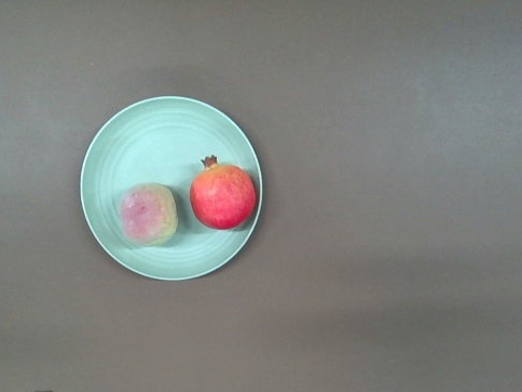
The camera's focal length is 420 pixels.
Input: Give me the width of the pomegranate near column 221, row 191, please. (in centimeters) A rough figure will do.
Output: 8 cm.
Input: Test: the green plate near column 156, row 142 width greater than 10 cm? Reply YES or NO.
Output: YES.
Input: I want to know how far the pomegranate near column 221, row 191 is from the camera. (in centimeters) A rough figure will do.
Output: 47 cm.
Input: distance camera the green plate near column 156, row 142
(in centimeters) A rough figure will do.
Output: 53 cm.
